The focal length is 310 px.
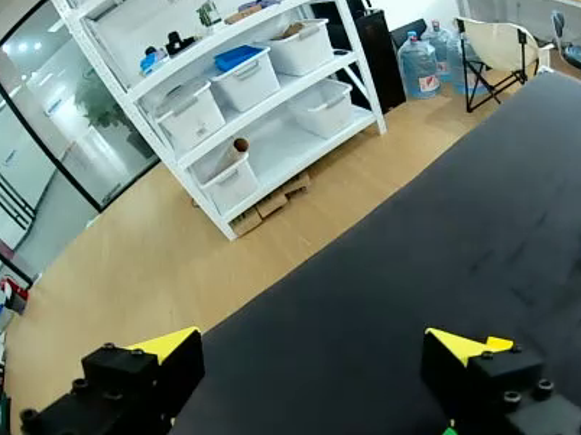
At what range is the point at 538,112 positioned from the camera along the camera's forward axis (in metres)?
0.46

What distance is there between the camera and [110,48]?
1218 mm

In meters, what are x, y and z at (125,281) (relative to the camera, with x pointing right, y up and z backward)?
(-1.148, -0.431, -1.850)

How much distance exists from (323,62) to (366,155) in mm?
582

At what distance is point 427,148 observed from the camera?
1536mm

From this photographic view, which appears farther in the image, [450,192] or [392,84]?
[392,84]

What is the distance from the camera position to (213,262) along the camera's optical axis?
1619 millimetres

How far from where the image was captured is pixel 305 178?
5.518ft

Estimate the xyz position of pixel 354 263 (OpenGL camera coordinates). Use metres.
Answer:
(0.091, -0.066, -0.424)

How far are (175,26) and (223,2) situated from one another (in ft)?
0.97

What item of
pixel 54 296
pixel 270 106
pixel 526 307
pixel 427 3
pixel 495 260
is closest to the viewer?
pixel 526 307

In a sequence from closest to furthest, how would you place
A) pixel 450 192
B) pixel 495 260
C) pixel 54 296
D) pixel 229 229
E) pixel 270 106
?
pixel 495 260 → pixel 450 192 → pixel 270 106 → pixel 229 229 → pixel 54 296

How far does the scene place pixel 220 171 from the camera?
151.8cm

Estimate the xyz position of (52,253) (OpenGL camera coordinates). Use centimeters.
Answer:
(-272.8, -39.5, -267.6)

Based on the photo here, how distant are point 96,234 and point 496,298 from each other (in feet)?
10.00

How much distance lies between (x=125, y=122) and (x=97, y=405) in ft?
9.91

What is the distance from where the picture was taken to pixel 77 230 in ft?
8.92

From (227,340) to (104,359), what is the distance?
38.4 cm

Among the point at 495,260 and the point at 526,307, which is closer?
the point at 526,307

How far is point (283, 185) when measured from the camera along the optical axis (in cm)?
170.8

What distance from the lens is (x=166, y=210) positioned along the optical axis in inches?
85.29

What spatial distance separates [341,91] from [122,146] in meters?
2.19

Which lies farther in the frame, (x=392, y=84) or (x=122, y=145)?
(x=122, y=145)
